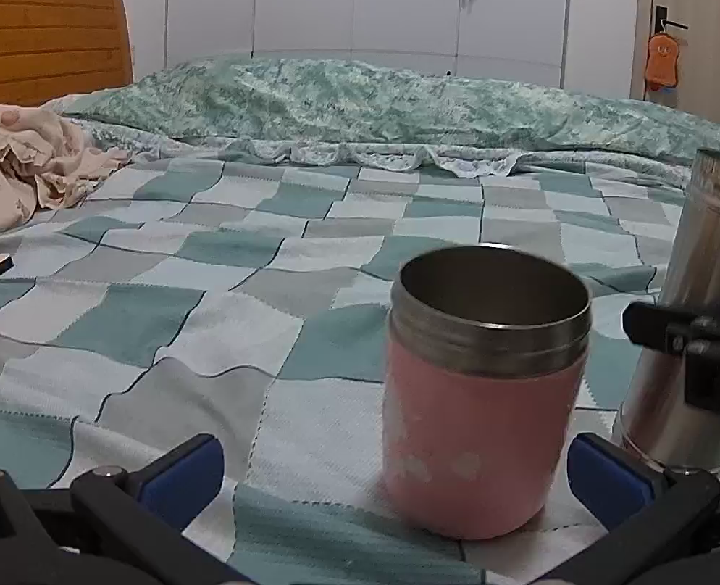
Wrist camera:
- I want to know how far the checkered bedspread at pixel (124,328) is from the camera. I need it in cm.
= 38.8
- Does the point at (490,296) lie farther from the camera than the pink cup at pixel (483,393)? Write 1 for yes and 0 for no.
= 1
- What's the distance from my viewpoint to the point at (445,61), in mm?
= 2040
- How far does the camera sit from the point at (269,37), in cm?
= 211.5
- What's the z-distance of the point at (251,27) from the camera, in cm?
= 210.8
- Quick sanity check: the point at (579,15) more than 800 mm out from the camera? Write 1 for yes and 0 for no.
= 1
